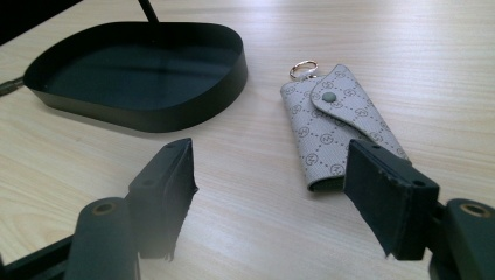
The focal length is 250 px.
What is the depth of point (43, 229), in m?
0.192
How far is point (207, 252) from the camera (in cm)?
15.9
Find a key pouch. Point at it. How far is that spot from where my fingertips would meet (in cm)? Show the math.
Where the fingertips would meet: at (267, 154), depth ≈ 11.2 cm
Key pouch: at (332, 112), depth ≈ 18.0 cm
Ahead = object depth − fingertip depth = 18.0 − 11.2 = 6.8 cm
Right of the fingertips ≈ 5.1 cm
Down from the fingertips ≈ -2.6 cm
Total distance = √(ahead² + right² + down²) = √(6.8² + 5.1² + (-2.6)²) = 8.9 cm
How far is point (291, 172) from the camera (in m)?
0.187
